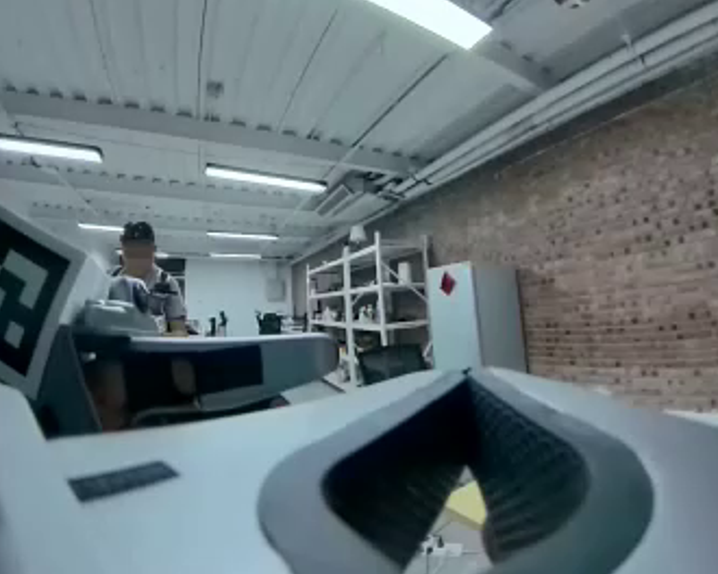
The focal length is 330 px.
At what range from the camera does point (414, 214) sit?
3760 mm

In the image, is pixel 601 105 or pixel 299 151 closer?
pixel 601 105

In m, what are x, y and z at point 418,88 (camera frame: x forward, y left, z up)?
(2.091, -0.367, 1.448)

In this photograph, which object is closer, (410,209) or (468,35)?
(468,35)

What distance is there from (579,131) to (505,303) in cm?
140.5

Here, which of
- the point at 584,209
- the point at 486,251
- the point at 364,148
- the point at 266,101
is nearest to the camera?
the point at 584,209

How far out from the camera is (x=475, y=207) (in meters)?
2.810

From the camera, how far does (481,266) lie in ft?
7.141

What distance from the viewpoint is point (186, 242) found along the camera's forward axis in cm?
531.6

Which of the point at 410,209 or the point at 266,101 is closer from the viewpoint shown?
the point at 266,101

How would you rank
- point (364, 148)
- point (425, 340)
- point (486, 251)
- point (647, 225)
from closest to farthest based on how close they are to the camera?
point (647, 225) → point (486, 251) → point (364, 148) → point (425, 340)

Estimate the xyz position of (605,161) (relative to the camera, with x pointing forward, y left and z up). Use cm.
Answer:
(159.2, -157.3, 76.9)

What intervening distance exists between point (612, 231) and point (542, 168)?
765 mm

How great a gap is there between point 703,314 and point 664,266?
362 millimetres

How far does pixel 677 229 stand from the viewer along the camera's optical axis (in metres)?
1.239

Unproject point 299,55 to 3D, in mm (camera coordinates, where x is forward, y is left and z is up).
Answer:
(1818, 474, 1417)

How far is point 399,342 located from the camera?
3993 mm

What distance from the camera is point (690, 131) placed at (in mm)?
1049

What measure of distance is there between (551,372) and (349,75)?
2.618m

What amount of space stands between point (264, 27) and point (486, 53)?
1330mm

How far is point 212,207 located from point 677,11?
5.535 meters

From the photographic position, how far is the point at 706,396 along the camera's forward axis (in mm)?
1173

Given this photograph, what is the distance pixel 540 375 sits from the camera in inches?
89.52
